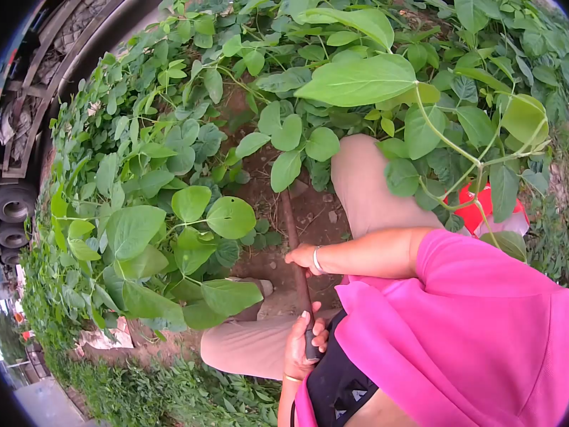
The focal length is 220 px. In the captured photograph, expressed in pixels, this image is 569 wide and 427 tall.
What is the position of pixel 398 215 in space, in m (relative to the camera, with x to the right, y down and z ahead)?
(0.201, 0.003, 0.351)

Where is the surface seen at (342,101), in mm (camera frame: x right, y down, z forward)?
(36, -71, 122)

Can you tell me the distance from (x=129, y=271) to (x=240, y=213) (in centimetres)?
19.6

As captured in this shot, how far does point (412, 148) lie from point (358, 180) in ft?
0.466

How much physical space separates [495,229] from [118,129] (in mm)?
1364

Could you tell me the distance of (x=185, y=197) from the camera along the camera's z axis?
307 millimetres

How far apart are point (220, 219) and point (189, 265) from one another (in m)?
0.093

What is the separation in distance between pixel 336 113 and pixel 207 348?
0.555 m

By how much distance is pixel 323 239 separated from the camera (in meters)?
0.772

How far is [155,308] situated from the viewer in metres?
0.263

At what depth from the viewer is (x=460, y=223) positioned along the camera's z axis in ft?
1.315

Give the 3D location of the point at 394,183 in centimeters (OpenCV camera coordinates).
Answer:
(17.5, -4.8, 31.7)

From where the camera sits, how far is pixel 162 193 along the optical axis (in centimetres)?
43.6

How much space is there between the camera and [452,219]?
1.306 ft

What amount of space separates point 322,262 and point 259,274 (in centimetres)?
50.3

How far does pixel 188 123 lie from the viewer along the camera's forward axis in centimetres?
46.0

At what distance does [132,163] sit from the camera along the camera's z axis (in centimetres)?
39.7

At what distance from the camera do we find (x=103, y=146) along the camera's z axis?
0.836 m
